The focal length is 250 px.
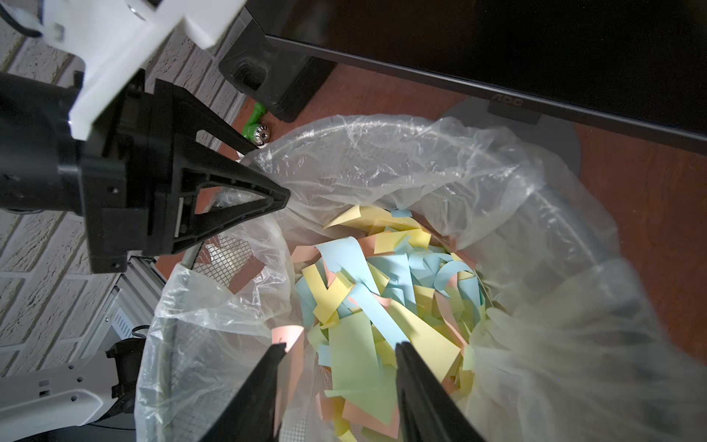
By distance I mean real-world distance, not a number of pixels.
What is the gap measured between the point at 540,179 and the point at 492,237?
51 mm

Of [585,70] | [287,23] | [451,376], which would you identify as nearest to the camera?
[585,70]

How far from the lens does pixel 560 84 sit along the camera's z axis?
17.2 cm

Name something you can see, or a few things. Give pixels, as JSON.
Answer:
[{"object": "clear plastic bag", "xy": [382, 153]}, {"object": "pink sticky note", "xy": [286, 332]}]

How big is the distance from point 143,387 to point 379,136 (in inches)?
7.74

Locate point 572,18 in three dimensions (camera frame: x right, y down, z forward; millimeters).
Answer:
(130, -104, 138)

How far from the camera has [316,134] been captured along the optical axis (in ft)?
0.49

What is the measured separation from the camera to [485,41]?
0.18 meters

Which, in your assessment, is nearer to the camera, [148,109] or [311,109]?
[148,109]

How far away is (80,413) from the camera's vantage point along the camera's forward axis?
0.31 meters

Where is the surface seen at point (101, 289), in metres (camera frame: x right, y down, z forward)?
(-0.549, 0.155, 0.566)

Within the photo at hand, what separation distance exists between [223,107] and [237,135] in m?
0.56

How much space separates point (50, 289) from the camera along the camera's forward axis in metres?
0.49

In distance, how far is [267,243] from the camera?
0.659 ft

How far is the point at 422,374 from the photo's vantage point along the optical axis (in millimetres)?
77

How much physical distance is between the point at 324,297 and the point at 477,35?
0.24 metres

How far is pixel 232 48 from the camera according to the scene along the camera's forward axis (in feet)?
1.76

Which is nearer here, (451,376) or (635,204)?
(451,376)
